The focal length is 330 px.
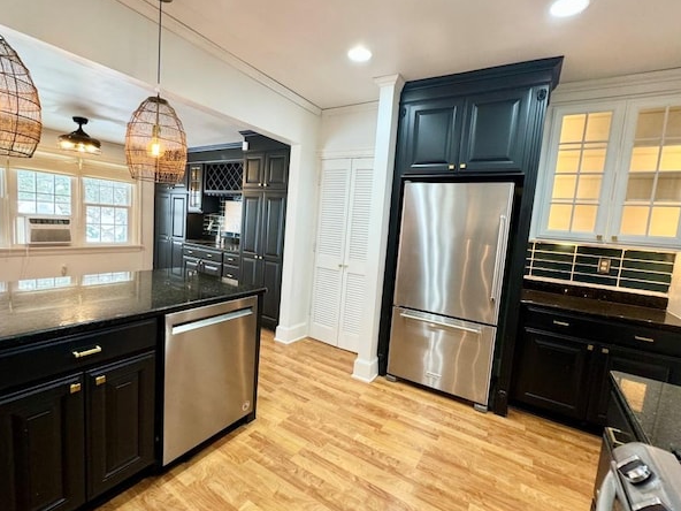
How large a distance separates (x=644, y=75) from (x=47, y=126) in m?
6.47

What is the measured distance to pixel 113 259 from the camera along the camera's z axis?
5409mm

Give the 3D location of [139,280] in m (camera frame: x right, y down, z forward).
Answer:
(-1.29, 0.16, 2.06)

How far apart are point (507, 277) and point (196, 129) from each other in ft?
12.7

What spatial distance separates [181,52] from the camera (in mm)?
2107

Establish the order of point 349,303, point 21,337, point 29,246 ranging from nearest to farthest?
point 21,337 → point 349,303 → point 29,246

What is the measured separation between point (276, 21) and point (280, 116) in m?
1.06

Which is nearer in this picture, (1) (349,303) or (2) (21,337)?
(2) (21,337)

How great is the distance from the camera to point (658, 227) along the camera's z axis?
233 centimetres

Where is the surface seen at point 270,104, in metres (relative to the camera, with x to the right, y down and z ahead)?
(-0.63, -1.36, 2.89)

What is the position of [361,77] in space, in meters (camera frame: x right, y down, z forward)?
(0.17, -1.48, 2.71)

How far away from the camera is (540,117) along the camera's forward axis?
2261mm

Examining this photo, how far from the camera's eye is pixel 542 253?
117 inches

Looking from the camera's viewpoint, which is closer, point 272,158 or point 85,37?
point 85,37

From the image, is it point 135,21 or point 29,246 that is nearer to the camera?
point 135,21

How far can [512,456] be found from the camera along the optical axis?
206 cm

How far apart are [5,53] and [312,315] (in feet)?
10.2

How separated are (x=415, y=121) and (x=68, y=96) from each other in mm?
3363

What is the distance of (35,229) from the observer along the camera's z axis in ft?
14.6

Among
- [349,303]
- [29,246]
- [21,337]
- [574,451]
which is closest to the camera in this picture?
[21,337]

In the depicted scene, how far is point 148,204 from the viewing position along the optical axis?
225 inches

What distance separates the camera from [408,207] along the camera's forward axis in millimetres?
2738

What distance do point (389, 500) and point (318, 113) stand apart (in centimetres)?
337
